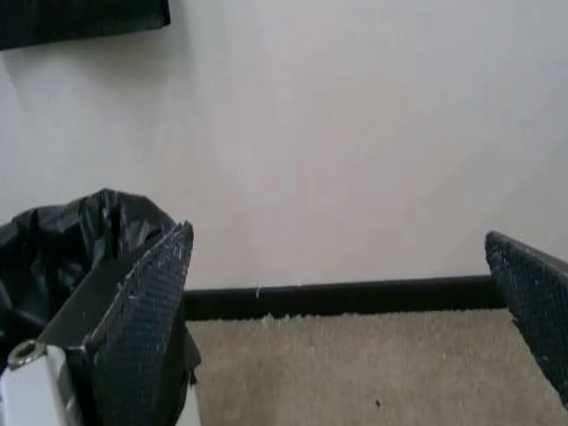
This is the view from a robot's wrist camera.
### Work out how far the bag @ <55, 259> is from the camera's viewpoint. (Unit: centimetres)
Approx. 39.3cm

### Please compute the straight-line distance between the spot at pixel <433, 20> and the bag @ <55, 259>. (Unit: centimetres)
Approx. 52.2cm

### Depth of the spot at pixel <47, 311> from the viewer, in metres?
Approx. 0.377m

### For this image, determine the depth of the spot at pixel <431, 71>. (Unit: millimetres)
Approx. 480mm

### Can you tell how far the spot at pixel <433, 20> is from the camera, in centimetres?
Approx. 45.7cm

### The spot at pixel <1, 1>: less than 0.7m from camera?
Yes

